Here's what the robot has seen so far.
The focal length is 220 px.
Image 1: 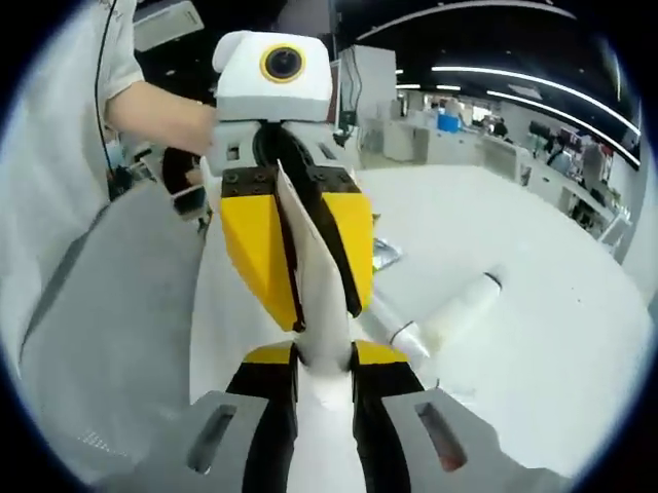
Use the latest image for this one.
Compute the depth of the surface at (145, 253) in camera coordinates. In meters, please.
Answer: That's 0.232 m.
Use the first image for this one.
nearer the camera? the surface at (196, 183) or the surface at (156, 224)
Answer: The surface at (156, 224), by the look of it.
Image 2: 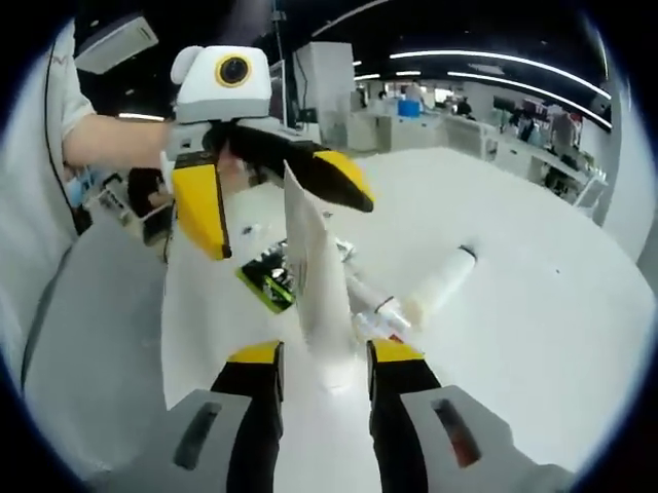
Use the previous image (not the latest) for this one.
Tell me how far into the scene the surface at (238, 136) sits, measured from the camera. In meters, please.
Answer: The surface at (238, 136) sits about 0.116 m away.
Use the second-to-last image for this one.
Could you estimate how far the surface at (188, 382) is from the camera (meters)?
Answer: I'd say 0.167 m.
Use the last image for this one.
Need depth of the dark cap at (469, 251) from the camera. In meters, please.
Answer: Maybe 0.250 m.
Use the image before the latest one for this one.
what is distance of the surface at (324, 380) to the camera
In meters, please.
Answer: The camera is 0.096 m from the surface at (324, 380).
